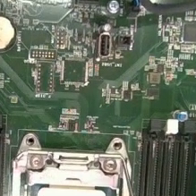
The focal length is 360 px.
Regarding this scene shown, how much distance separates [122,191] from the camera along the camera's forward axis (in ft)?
0.754

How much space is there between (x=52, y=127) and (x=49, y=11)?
0.074m

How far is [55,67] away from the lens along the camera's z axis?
0.228 metres

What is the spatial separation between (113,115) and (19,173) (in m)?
0.071

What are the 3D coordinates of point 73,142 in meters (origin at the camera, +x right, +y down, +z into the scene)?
(-0.016, 0.029, 0.228)

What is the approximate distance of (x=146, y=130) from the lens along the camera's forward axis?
0.760ft

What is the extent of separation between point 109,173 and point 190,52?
94 millimetres

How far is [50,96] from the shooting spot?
22.7 cm

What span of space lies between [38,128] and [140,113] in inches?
2.64

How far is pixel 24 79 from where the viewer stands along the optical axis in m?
0.225

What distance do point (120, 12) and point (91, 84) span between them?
0.050 m

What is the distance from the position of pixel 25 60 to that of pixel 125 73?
2.56 inches

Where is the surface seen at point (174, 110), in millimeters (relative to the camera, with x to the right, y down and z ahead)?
(49, 9, 238)

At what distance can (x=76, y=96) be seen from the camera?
22.9cm

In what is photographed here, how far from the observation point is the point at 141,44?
23.6 cm

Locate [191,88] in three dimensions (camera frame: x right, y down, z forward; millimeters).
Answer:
(61, -5, 239)

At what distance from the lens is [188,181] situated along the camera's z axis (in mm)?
233

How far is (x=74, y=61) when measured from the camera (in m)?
0.230
